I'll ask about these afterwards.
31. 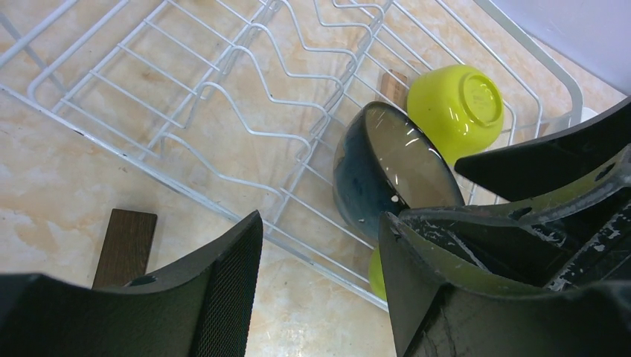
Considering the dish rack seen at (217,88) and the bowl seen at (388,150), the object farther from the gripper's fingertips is the dish rack.
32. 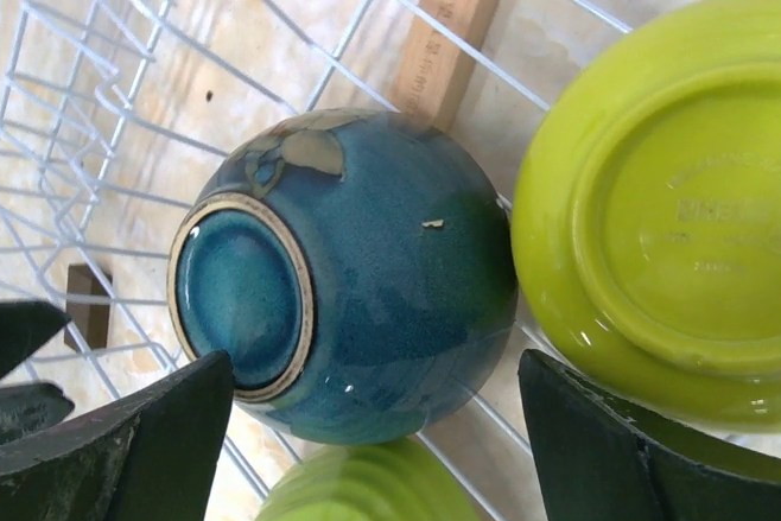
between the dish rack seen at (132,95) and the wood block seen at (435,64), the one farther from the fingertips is the dish rack.
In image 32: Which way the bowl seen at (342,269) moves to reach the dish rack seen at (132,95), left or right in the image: left.
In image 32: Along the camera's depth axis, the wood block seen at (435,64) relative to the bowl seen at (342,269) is farther.
